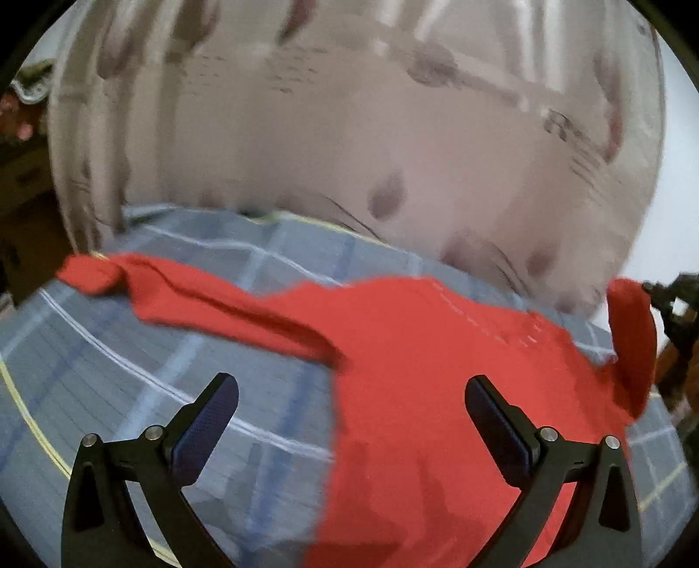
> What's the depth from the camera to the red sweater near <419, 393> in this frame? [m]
0.194 m
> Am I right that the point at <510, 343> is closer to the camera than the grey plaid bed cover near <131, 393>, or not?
No
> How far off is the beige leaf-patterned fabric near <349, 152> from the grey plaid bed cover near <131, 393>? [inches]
15.5 in
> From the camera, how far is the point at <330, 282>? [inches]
12.2 in
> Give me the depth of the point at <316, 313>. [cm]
23.3 cm
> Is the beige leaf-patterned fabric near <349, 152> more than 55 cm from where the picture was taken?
No
